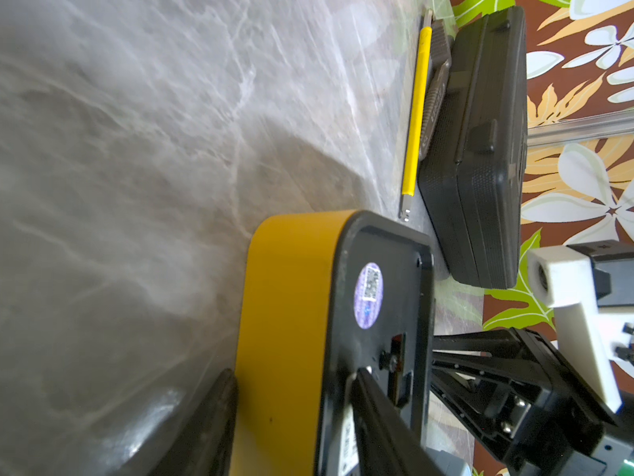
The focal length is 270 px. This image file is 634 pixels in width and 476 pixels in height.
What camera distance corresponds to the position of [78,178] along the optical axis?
0.060m

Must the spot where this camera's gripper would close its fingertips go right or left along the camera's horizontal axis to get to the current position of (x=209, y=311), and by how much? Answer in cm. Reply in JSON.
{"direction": "left", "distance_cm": 2.8}

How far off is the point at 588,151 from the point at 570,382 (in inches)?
23.91

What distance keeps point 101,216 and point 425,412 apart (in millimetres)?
167

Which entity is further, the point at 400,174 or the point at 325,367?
the point at 400,174

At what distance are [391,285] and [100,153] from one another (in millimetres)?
112

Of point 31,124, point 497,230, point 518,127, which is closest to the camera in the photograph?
point 31,124

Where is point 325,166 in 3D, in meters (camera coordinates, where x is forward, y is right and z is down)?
(0.140, 0.004, -0.035)

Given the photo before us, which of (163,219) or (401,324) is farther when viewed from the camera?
(401,324)

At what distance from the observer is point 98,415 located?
0.065 metres

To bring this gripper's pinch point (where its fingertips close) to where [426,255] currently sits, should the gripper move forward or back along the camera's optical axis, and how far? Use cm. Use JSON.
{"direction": "forward", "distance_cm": 5.3}

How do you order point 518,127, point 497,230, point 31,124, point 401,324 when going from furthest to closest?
1. point 518,127
2. point 497,230
3. point 401,324
4. point 31,124

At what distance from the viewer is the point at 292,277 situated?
0.086m

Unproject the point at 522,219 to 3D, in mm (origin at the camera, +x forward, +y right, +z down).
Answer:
(632, 449, -38)

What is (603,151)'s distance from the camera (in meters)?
0.578

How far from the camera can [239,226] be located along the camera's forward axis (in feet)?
0.320

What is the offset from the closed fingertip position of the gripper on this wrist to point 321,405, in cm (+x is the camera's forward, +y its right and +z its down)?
(-2.0, 1.0, -0.6)

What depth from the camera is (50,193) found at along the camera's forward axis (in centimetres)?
5.6

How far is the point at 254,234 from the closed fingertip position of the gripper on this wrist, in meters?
0.054

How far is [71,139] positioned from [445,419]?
0.459 metres

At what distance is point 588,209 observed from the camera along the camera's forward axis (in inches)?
22.64

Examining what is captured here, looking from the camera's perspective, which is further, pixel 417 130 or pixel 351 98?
pixel 417 130

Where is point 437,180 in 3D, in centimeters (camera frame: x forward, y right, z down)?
(23.3, 10.0, -4.5)

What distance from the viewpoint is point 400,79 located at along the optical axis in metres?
0.213

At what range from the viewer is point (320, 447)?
7.4cm

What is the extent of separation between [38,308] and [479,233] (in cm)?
29.8
